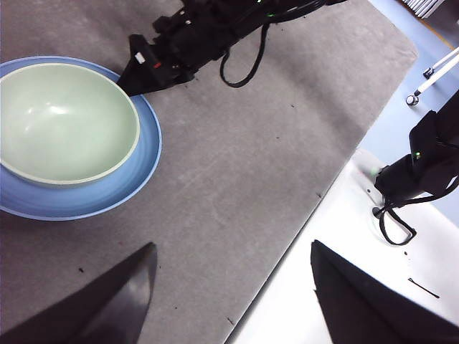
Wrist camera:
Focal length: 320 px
**Question:** For the next grasp on the bowl at 70,125, shift left or shift right?
[a] right [b] left
**Answer:** b

**Question:** how far till the fingertips are even with the blue plate at 24,198
[a] 6.3 in [b] 9.4 in [c] 13.8 in
**Answer:** a

**Question:** What depth would a depth sensor at the camera report for the bowl at 70,125?
[a] 37.2 in [b] 22.6 in [c] 13.7 in
**Answer:** c

**Question:** Sideways distance, fingertips to the blue plate at 24,198?
[a] right 7.4 in [b] left 7.4 in
**Answer:** b

